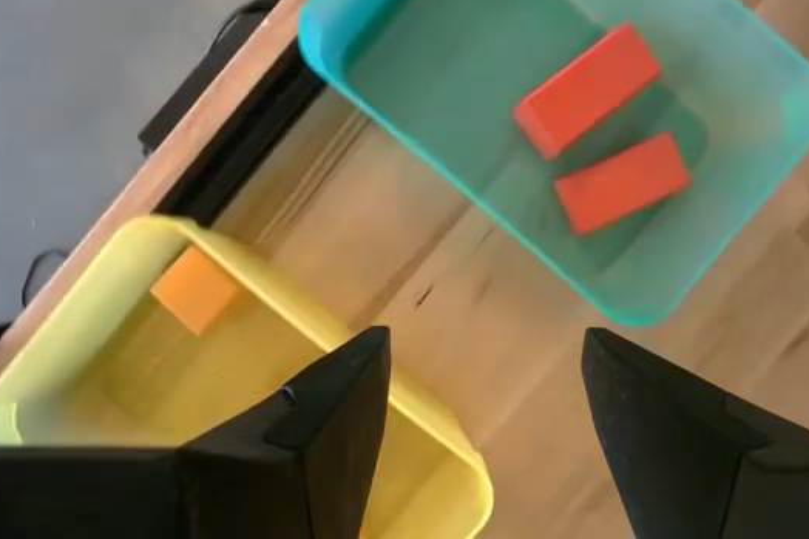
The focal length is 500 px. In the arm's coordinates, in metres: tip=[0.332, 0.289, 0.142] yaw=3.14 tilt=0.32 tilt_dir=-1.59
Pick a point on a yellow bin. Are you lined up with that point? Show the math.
Yellow bin: at (115, 379)
Where the gripper would land: (468, 295)
Error right in the picture ≈ -0.184 m
Error up in the picture ≈ -0.042 m
Picture right, in the arm's axes = (cos(yaw), sin(yaw)) = (cos(3.14), sin(3.14)) = (-1.000, 0.002)
Picture up, in the arm's axes = (-sin(yaw), cos(yaw)) = (-0.002, -1.000)
Move = error right · picture right + error up · picture up = -0.184 · (-1.000, 0.002) + (-0.042) · (-0.002, -1.000) = (0.184, 0.042) m
Goal = tip + move = (0.332, 0.289) + (0.184, 0.042) = (0.516, 0.331) m
Distance to move = √(0.184² + 0.042²) = 0.189 m
Lined up (within 0.02 m)? 0.189 ≥ 0.02, so no
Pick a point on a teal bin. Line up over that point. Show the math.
Teal bin: at (434, 51)
Where the gripper would land: (468, 295)
Error right in the picture ≈ -0.016 m
Error up in the picture ≈ 0.124 m
Picture right, in the arm's axes = (cos(yaw), sin(yaw)) = (cos(3.14), sin(3.14)) = (-1.000, 0.002)
Picture up, in the arm's axes = (-sin(yaw), cos(yaw)) = (-0.002, -1.000)
Move = error right · picture right + error up · picture up = -0.016 · (-1.000, 0.002) + 0.124 · (-0.002, -1.000) = (0.016, -0.124) m
Goal = tip + move = (0.332, 0.289) + (0.016, -0.124) = (0.348, 0.165) m
Distance to move = √(0.016² + (-0.124)²) = 0.125 m
Lined up before the move (within 0.02 m)? 0.125 ≥ 0.02, so no
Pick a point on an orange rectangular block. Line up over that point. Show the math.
Orange rectangular block: at (193, 289)
Where the gripper would land: (468, 295)
Error right in the picture ≈ -0.126 m
Error up in the picture ≈ 0.007 m
Picture right, in the arm's axes = (cos(yaw), sin(yaw)) = (cos(3.14), sin(3.14)) = (-1.000, 0.002)
Picture up, in the arm's axes = (-sin(yaw), cos(yaw)) = (-0.002, -1.000)
Move = error right · picture right + error up · picture up = -0.126 · (-1.000, 0.002) + 0.007 · (-0.002, -1.000) = (0.126, -0.007) m
Goal = tip + move = (0.332, 0.289) + (0.126, -0.007) = (0.458, 0.282) m
Distance to move = √(0.126² + (-0.007)²) = 0.126 m
Lined up before the move (within 0.02 m)? 0.126 ≥ 0.02, so no
